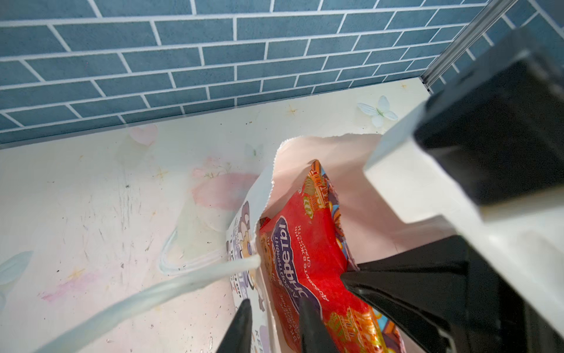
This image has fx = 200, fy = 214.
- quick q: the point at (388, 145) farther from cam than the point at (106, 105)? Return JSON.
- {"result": false}
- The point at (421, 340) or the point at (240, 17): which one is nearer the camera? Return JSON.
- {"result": "point at (421, 340)"}
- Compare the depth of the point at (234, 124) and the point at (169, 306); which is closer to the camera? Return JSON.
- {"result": "point at (169, 306)"}
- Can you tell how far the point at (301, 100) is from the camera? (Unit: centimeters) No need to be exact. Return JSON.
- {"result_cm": 51}
